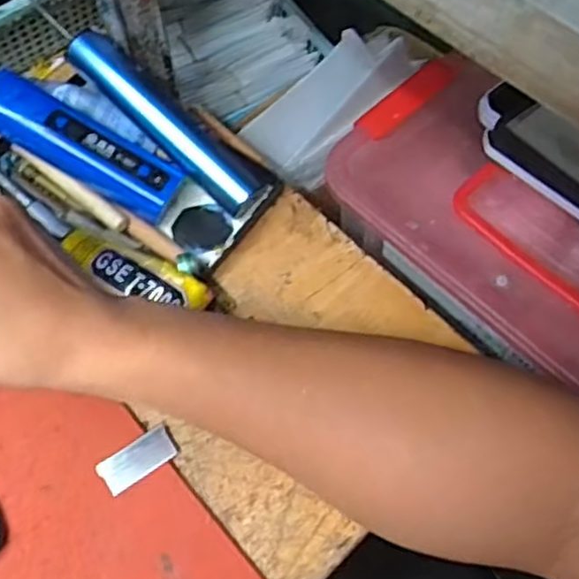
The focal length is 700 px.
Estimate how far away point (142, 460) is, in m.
0.367
